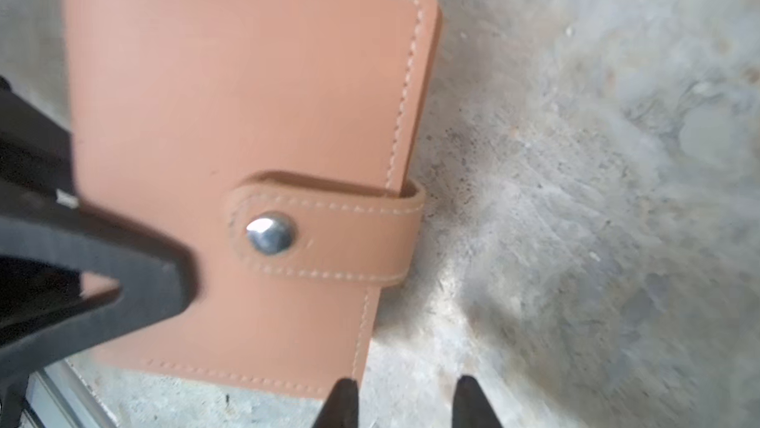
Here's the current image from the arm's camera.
the silver button near <271, 230> left/right of gripper = Left.
the silver button near <271, 230> depth along approach from the jaw tips = 0.015m.
Up/down to aim the gripper at the silver button near <271, 230> (camera frame) = Up.
